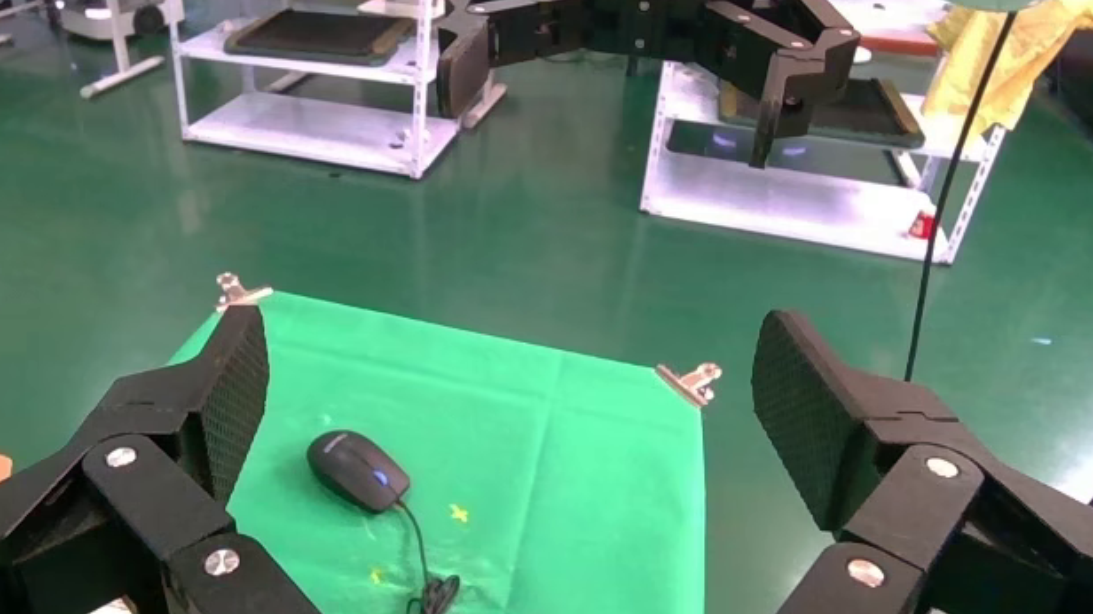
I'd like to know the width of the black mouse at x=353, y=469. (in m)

0.057 meters

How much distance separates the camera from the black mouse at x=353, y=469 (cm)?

72.2 centimeters

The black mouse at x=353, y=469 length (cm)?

9.7 centimeters

